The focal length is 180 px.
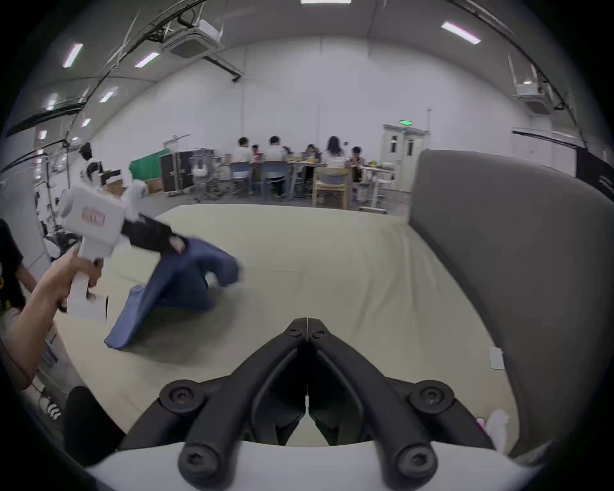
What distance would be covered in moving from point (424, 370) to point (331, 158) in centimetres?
295.4

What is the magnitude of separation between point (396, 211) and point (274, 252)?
3.519 m

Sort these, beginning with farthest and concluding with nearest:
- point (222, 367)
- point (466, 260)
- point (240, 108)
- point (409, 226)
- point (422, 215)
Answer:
point (240, 108)
point (409, 226)
point (422, 215)
point (466, 260)
point (222, 367)

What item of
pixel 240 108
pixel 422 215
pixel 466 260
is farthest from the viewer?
pixel 240 108

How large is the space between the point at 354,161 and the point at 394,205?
1433 mm

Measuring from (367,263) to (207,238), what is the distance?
789 millimetres

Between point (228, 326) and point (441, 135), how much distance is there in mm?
7535

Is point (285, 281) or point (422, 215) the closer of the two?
point (285, 281)

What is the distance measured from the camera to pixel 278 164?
9.755 feet

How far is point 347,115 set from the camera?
477.0cm

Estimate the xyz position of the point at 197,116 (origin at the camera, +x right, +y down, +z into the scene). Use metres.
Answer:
(-4.303, -5.111, 5.119)

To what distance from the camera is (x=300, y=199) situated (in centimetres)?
380.8

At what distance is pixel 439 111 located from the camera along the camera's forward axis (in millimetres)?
4008

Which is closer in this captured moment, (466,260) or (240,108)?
(466,260)

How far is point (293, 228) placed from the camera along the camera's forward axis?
1021 millimetres

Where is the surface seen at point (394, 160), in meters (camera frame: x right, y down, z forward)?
(2.961, -2.903, 5.291)

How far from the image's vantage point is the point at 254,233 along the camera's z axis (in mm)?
941

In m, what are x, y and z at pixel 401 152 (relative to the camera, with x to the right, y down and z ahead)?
(3.188, -3.140, 5.112)

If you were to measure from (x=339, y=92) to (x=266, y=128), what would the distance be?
2.725m

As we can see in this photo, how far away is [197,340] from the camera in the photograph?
36.9 centimetres

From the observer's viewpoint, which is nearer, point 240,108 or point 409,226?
point 409,226

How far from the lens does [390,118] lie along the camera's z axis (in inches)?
180.15

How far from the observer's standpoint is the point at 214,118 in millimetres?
5167
